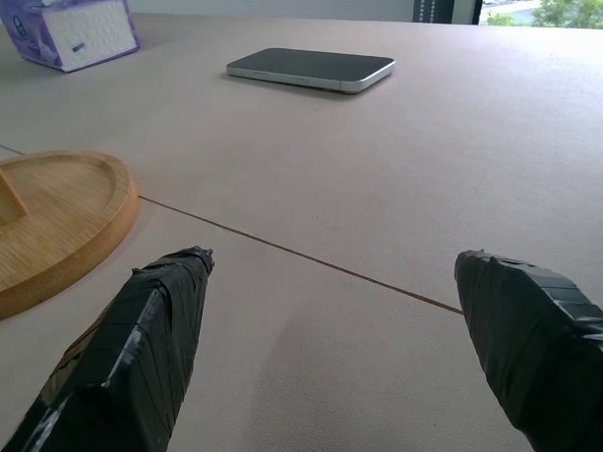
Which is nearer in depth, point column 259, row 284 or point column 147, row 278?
point column 147, row 278
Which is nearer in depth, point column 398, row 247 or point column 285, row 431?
point column 285, row 431
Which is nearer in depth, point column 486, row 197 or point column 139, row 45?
point column 486, row 197
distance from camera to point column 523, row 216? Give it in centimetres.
17.3cm
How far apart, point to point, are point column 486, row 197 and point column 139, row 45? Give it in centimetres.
44.5cm
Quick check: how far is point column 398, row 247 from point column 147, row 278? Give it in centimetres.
11.5cm
